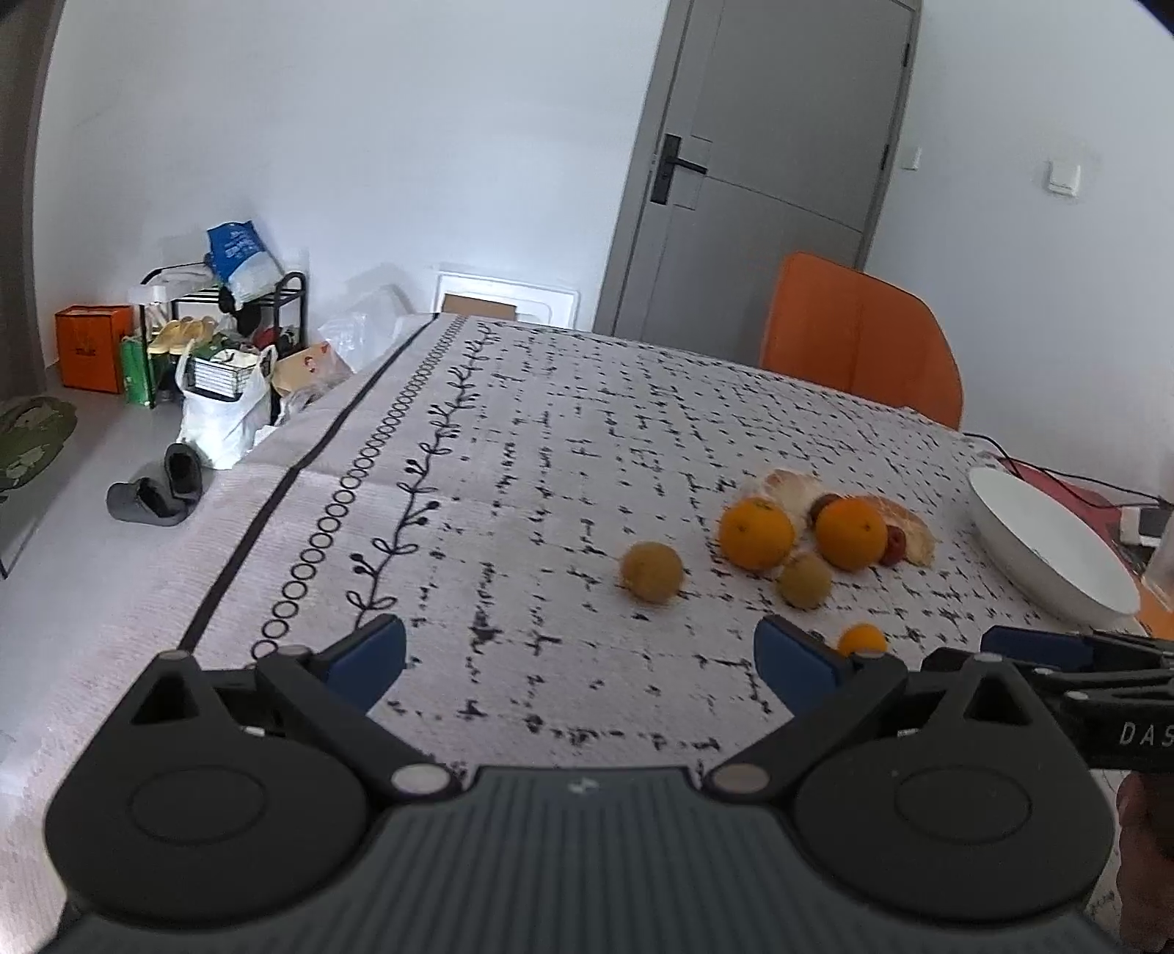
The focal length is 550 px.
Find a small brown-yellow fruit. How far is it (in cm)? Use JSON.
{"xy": [650, 568], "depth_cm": 22.8}
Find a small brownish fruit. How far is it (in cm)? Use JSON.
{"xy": [894, 551], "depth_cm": 29.1}
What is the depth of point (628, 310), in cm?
173.6
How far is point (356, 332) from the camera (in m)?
1.51
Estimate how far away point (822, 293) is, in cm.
80.9
